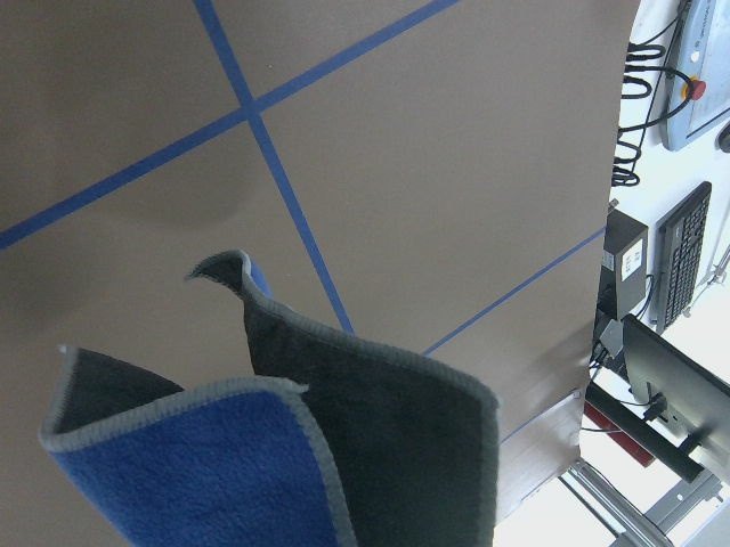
Question: which of the surface at (613, 233) and the surface at (226, 140) does the camera see from farther away
Answer: The surface at (613, 233).

Question: is the surface at (183, 366) further away than 80 cm from cam
Return a boolean.
Answer: False

Question: In this picture, how far from the camera is the surface at (595, 113)?
Answer: 59.2 cm.

Question: Depth ordering question: the surface at (431, 303) in front of the surface at (420, 51) relative to the camera? Return a boolean.
Answer: False

Question: Camera-to-surface at (237, 386) range?
Answer: 16.4 cm.

